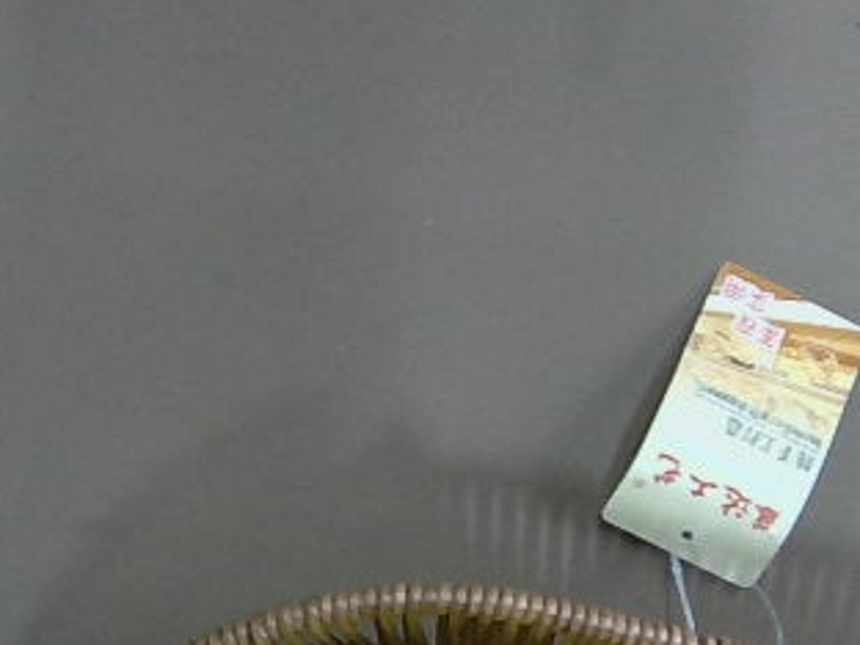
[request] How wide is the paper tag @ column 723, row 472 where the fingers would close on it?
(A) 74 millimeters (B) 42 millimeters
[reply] B
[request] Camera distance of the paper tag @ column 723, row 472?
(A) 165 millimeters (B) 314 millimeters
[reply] B
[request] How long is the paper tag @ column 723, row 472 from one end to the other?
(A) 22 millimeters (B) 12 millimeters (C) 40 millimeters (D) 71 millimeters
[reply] D
